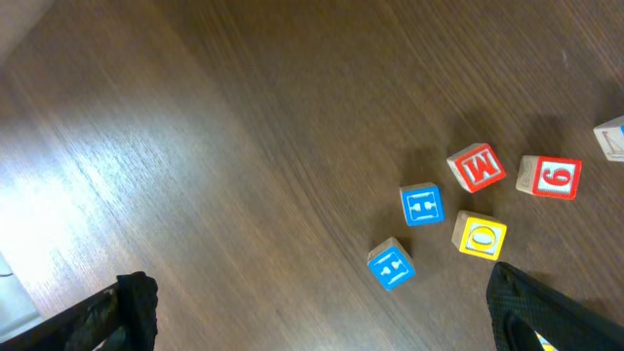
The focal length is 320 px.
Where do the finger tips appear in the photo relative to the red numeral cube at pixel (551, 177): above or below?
below
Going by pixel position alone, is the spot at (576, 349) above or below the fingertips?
below
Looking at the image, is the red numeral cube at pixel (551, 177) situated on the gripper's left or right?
right
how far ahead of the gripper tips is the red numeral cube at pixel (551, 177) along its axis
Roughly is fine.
0.14 m
